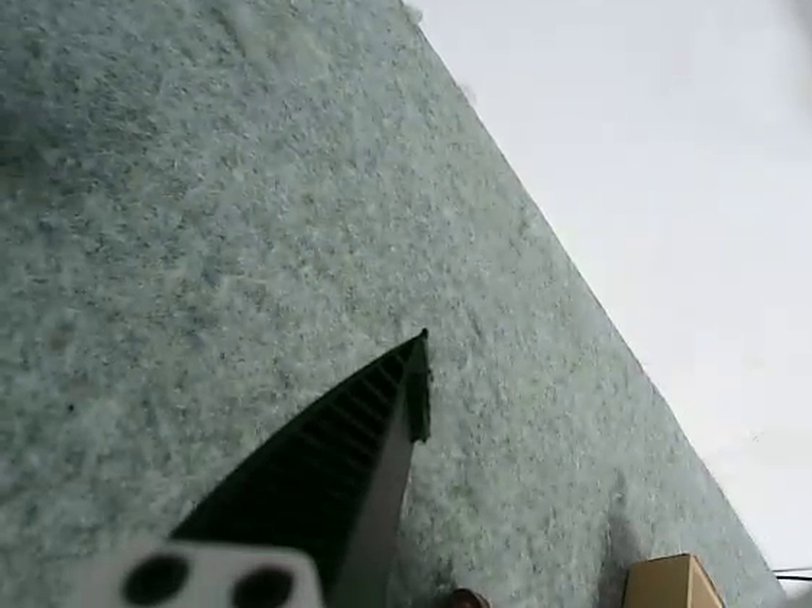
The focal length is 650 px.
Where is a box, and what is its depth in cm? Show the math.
Pixel: (667, 582)
Opposite edges: (627, 581), (709, 581)
Size in the image = 709 − 627 = 82 px
Real size ≈ 4.8 cm
Distance from the camera = focal length × real size ÷ size in the image = 650 × 4.8 ÷ 82 = 38.0 cm
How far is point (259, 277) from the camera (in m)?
0.235
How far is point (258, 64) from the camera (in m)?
0.278
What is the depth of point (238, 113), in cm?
25.7
